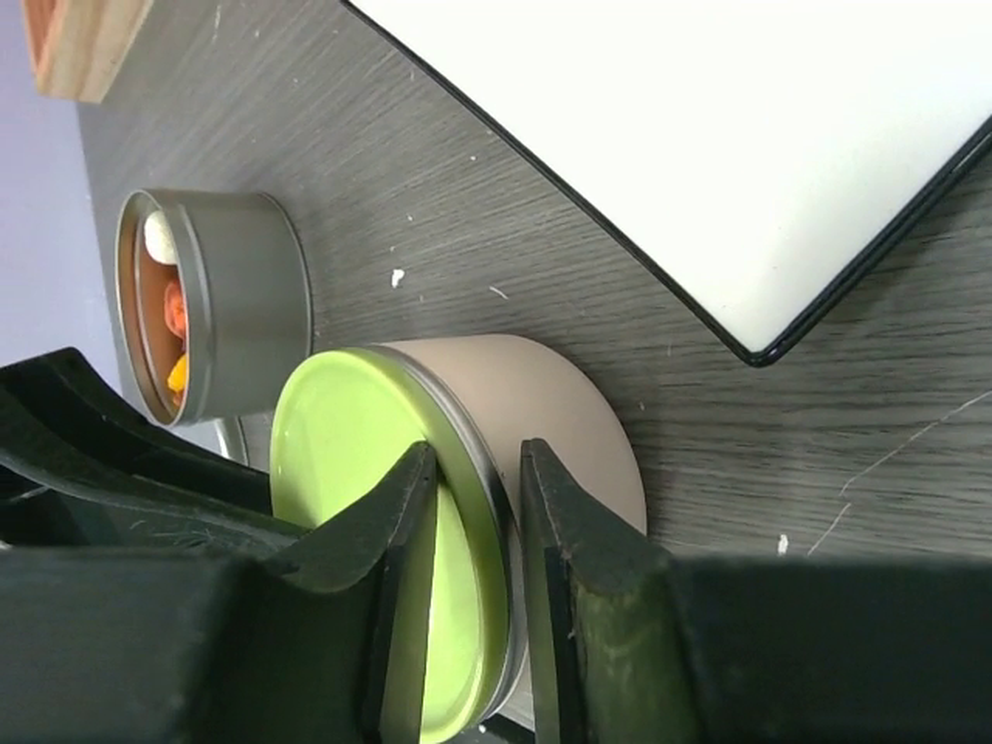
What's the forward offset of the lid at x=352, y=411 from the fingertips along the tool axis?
About 2.2 cm.
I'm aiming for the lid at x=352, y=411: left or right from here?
Left.
